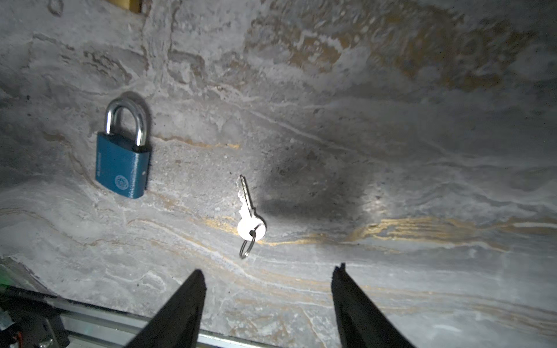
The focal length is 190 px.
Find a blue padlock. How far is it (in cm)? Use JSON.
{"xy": [122, 155], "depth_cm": 13.0}
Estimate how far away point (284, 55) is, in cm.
10.3
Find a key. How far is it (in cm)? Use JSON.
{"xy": [250, 222], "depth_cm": 13.4}
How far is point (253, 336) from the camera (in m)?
0.16
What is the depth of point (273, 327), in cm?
15.1
